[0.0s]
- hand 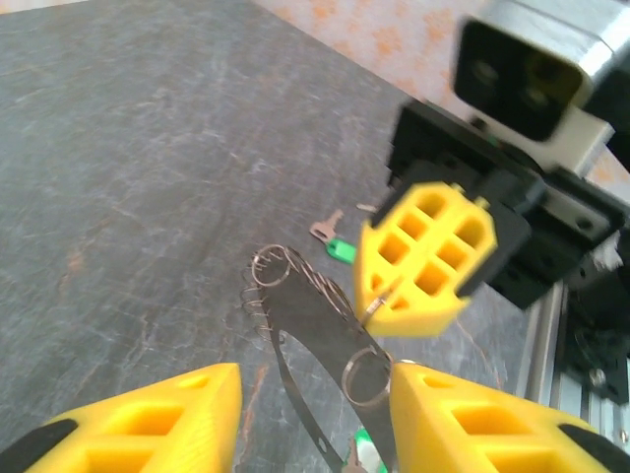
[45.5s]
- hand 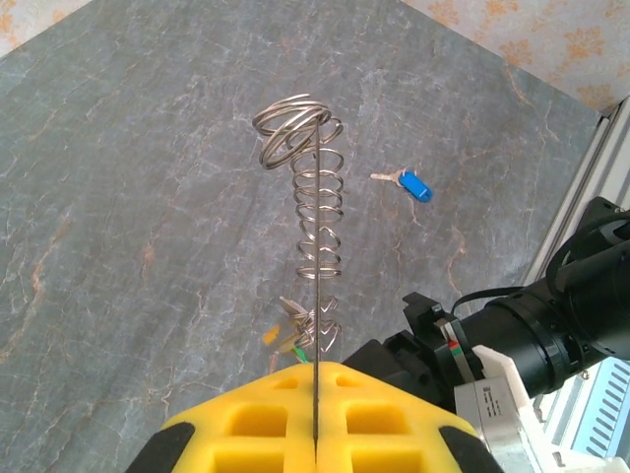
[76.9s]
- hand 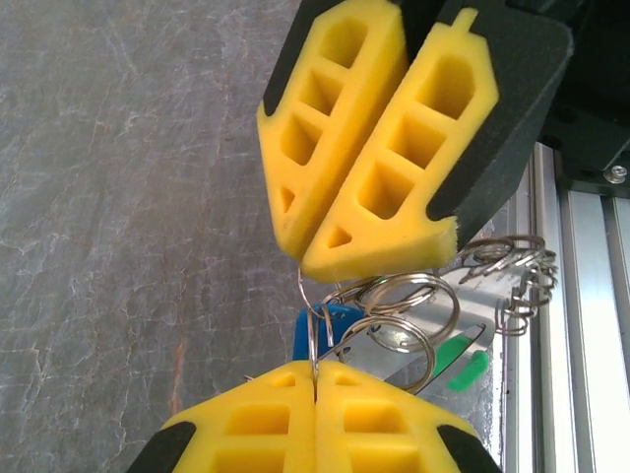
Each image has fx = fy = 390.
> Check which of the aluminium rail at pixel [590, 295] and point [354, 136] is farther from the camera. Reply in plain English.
In this photo, of the aluminium rail at pixel [590, 295] and point [354, 136], the more distant one is the aluminium rail at pixel [590, 295].
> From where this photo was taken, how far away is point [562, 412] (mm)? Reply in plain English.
Measured from the camera, point [562, 412] is 209 mm away.
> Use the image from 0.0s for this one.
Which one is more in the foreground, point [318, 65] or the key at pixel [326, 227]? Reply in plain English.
Between point [318, 65] and the key at pixel [326, 227], the one closer to the camera is the key at pixel [326, 227].
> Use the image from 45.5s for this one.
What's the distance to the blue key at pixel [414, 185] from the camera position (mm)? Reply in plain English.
As far as I can tell, the blue key at pixel [414, 185] is 485 mm from the camera.
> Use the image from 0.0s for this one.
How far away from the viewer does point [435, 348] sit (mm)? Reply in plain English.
As far as I can tell, point [435, 348] is 349 mm from the camera.
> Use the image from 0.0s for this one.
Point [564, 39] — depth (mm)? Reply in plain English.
Measured from the camera, point [564, 39] is 105 mm away.
